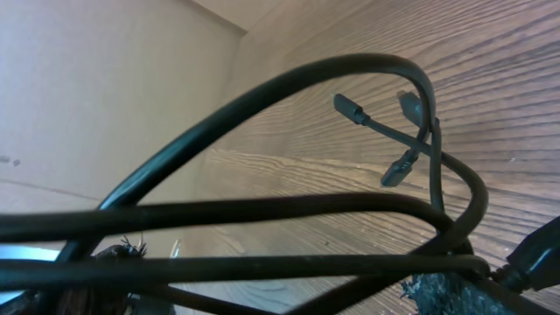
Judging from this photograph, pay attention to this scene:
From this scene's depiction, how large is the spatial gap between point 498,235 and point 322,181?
18.9cm

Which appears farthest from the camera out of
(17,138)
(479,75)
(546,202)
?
(17,138)

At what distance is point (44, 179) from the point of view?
741 mm

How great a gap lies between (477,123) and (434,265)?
16.9cm

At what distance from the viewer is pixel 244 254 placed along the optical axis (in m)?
0.47

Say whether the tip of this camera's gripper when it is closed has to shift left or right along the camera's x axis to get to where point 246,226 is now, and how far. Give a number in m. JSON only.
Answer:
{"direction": "left", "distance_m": 0.054}

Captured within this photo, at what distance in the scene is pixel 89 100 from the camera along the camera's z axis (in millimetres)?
775

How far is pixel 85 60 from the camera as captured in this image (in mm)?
765

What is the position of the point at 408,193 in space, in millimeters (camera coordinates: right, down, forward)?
(109, 32, 237)

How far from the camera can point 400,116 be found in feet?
0.88

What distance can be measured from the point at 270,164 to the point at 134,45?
62.0 centimetres

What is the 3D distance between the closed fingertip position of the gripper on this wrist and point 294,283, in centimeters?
27.0

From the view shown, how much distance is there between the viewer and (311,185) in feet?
1.19

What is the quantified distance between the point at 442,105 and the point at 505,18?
0.237 feet

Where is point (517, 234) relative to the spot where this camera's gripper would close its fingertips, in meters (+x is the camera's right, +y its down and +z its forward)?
(0.143, 0.012, 0.072)

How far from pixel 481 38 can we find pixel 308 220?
245 mm

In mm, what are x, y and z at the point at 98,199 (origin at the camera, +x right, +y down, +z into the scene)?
(-504, 121, 793)

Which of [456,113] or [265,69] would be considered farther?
[265,69]

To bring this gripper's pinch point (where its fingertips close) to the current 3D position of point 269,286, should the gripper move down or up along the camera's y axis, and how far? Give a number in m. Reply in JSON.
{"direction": "down", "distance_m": 0.141}

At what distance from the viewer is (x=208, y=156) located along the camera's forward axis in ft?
2.79

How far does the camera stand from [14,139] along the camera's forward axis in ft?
2.34

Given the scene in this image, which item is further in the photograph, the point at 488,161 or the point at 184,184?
the point at 184,184

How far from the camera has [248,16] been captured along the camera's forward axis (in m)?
0.80

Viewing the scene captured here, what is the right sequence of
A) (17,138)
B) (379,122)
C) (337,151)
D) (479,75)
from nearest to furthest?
1. (479,75)
2. (379,122)
3. (337,151)
4. (17,138)

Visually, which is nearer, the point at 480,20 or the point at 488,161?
the point at 488,161

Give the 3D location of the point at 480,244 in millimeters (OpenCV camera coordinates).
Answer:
(131, 57, 182)

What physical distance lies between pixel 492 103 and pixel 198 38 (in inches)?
33.92
